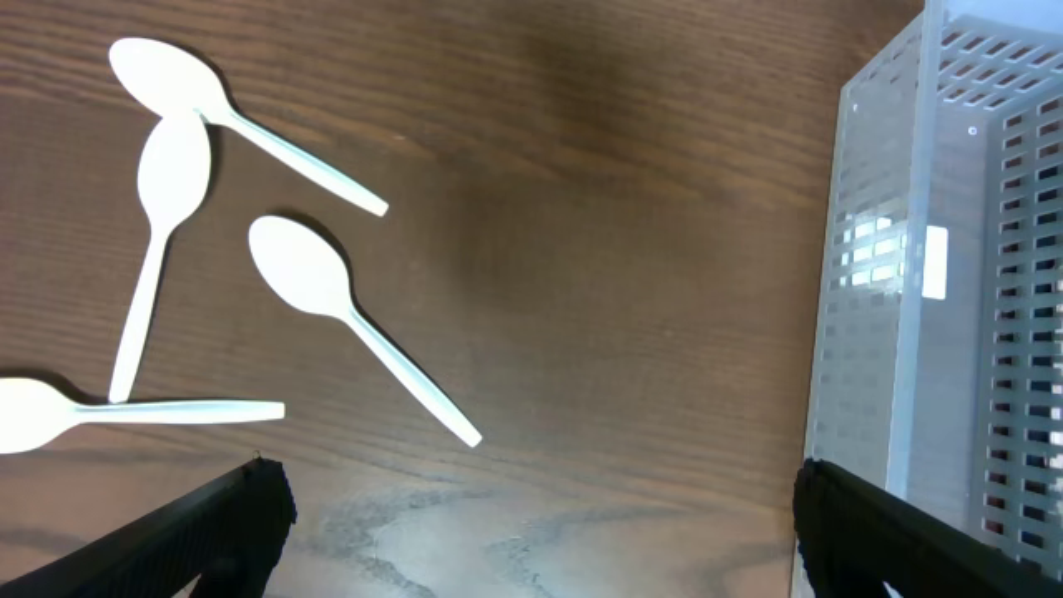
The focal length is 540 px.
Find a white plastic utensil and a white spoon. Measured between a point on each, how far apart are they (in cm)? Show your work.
White plastic utensil: pixel (42, 414), depth ≈ 27.9 cm
White spoon: pixel (301, 264), depth ≈ 29.7 cm
Difference in the image plane ≈ 15.0 cm
Depth difference = 29.7 - 27.9 = 1.8 cm
Straight-line distance = √(difference in the image plane² + depth difference²) = √(15.0² + 1.8²) = 15.1 cm
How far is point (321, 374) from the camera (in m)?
0.296
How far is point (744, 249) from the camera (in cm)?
32.4
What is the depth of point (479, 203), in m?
0.314
